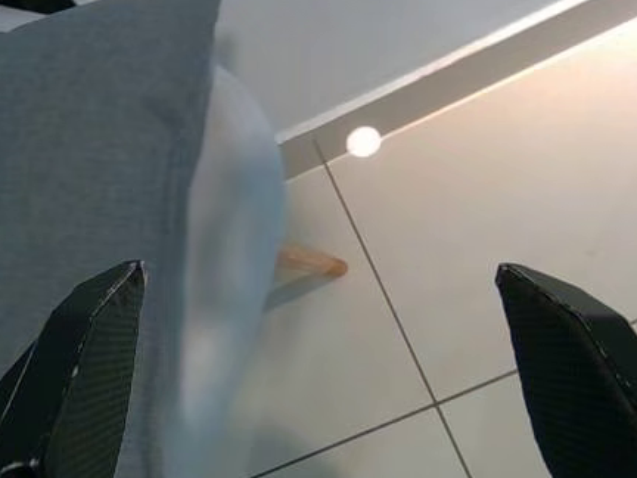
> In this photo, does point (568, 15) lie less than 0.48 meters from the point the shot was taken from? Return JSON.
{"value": false}
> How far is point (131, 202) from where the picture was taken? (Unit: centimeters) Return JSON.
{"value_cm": 33}
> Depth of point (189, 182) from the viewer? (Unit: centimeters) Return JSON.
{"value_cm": 37}
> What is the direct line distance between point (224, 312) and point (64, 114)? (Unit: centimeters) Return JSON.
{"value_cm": 16}
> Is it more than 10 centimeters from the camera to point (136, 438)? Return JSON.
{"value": true}
